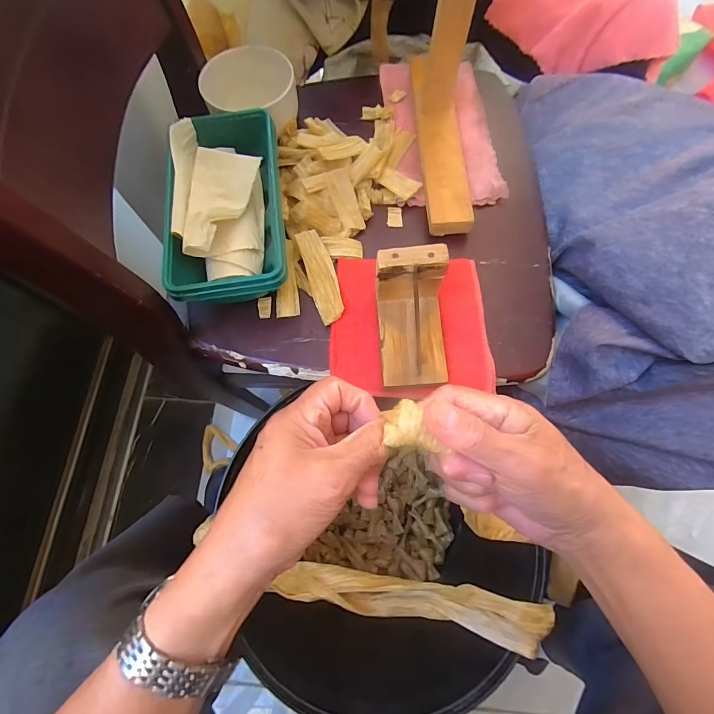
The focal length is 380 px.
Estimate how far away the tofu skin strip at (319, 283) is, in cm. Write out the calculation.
Endpoints: (305, 230), (334, 322)
Real size ≈ 10.1 cm
Apparent size = √((334 - 305)² + (322 - 230)²) = 96 px
Distance from the camera = focal length × real size / apparent size = 380 × 10.1 / 96 = 40.0 cm
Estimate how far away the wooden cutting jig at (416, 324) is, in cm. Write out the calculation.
Endpoints: (412, 246), (412, 387)
Real size ≈ 12.7 cm
Apparent size = 387 - 246 = 141 px
Distance from the camera = focal length × real size / apparent size = 380 × 12.7 / 141 = 34.2 cm
